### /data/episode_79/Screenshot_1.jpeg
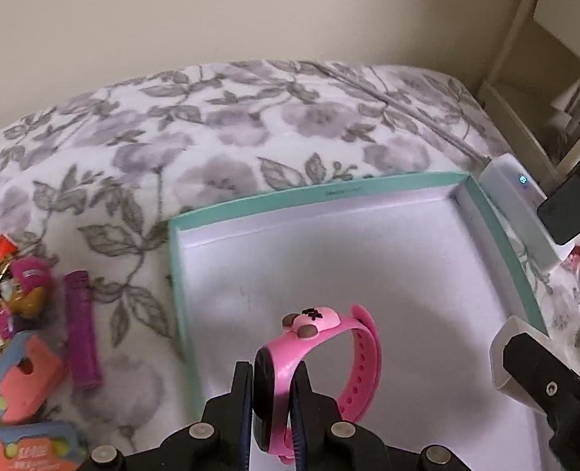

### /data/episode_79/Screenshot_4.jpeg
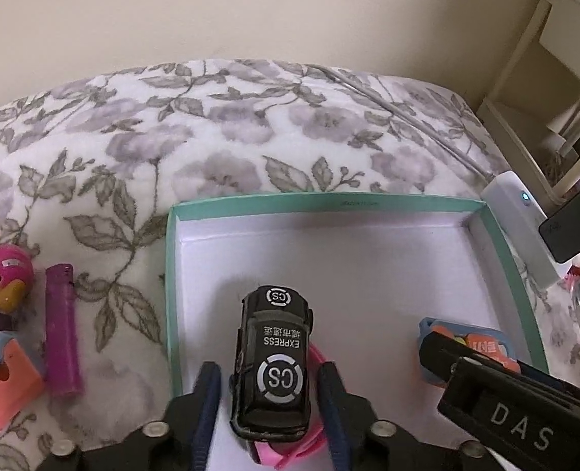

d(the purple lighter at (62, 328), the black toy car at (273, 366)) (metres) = 0.122
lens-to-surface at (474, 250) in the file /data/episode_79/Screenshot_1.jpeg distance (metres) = 0.219
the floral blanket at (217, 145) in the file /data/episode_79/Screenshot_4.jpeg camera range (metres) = 0.234
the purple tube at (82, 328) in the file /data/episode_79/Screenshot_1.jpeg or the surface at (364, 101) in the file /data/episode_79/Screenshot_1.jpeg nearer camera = purple tube at (82, 328) in the file /data/episode_79/Screenshot_1.jpeg
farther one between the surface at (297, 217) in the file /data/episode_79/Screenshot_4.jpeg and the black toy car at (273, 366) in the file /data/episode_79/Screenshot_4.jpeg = surface at (297, 217) in the file /data/episode_79/Screenshot_4.jpeg
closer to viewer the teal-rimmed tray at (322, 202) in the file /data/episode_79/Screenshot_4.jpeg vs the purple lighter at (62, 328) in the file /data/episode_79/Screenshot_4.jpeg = purple lighter
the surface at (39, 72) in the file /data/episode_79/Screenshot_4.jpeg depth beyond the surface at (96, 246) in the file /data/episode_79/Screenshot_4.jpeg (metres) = 0.086
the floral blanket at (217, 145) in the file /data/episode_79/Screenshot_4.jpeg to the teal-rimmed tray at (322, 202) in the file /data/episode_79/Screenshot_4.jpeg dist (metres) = 0.101
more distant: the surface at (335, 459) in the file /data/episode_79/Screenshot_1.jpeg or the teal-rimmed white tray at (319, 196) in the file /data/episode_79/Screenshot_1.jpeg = teal-rimmed white tray at (319, 196) in the file /data/episode_79/Screenshot_1.jpeg
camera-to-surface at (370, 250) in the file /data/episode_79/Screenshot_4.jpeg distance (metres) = 0.200
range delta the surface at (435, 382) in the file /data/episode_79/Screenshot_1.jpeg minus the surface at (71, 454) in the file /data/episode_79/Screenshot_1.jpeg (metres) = 0.056
